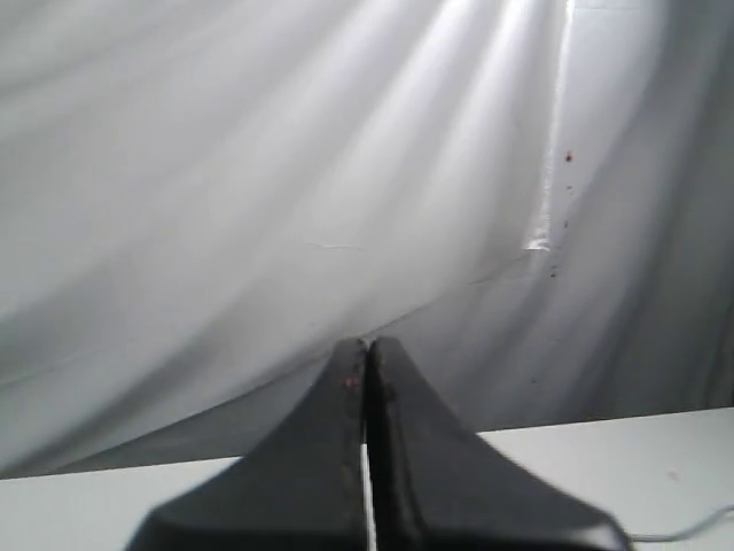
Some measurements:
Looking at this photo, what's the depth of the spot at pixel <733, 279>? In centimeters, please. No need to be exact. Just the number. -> 132
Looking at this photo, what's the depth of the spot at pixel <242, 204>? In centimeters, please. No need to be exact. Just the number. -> 94
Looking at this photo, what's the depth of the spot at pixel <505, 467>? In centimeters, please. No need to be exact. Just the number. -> 7
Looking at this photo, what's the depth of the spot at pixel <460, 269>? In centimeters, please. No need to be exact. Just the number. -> 111
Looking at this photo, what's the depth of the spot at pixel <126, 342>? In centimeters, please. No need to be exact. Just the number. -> 96
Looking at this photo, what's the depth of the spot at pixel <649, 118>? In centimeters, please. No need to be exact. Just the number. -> 111
